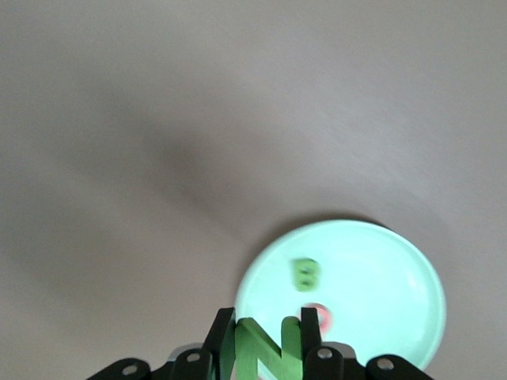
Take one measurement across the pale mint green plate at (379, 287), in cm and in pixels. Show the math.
Physical size ≈ 19.0 cm
Opposite edges: (251, 265), (445, 313)
Size in the image = sqrt((445 - 251)^2 + (313 - 265)^2) = 200 px
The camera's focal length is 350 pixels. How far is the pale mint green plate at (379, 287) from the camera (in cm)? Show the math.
Depth = focal length * physical size / size in the image = 350 * 19.0 / 200 = 33.2 cm
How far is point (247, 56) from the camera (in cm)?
30.4
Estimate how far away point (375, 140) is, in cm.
32.1
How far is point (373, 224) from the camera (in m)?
0.310
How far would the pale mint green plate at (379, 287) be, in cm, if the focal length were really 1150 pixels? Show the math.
Depth = focal length * physical size / size in the image = 1150 * 19.0 / 200 = 109.2 cm
